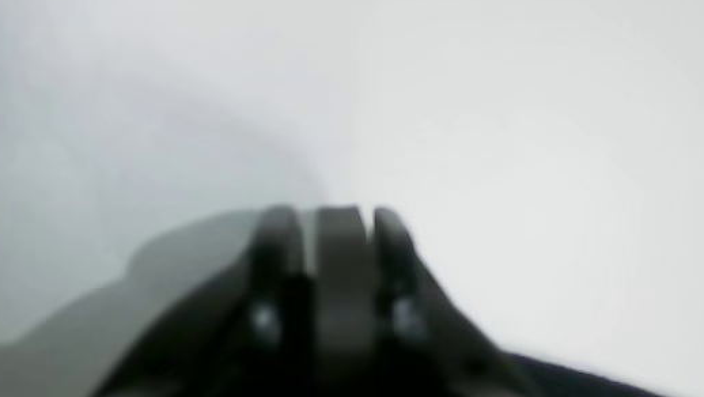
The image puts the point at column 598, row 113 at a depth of 129 mm.
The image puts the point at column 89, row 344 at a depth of 117 mm.
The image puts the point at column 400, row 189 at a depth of 124 mm.
